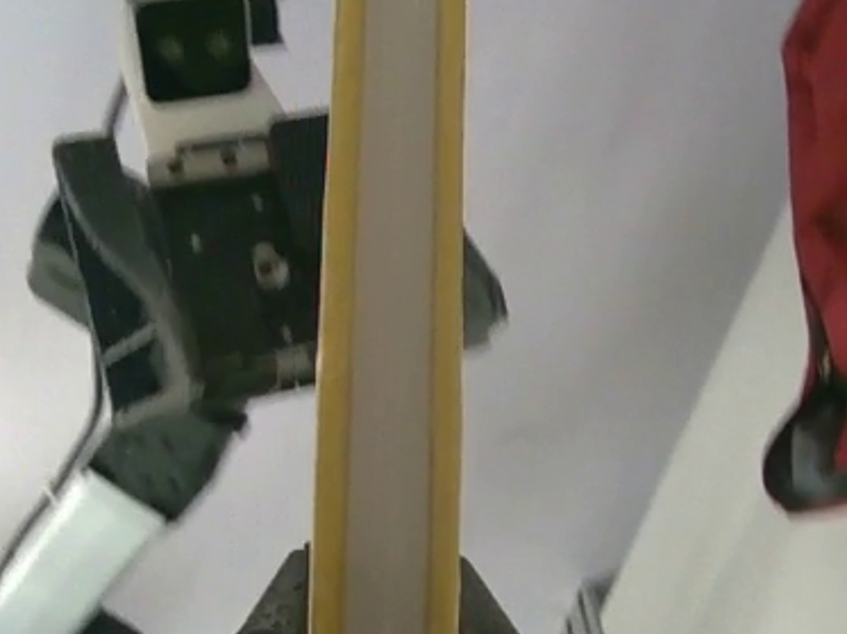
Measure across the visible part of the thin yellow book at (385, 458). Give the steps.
Physical span ≈ 1.3 cm
Opposite edges: (316, 457), (459, 460)
Apparent span = √((459 - 316)² + (460 - 457)²) = 143 px
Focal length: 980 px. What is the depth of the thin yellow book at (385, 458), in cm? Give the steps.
Distance from the camera = focal length × physical span / apparent span = 980 × 1.3 / 143 = 8.9 cm
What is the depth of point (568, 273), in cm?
83.3
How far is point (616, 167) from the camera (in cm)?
80.0
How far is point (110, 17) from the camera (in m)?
0.772
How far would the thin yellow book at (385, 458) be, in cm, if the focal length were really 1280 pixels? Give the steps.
Distance from the camera = focal length × physical span / apparent span = 1280 × 1.3 / 143 = 11.6 cm
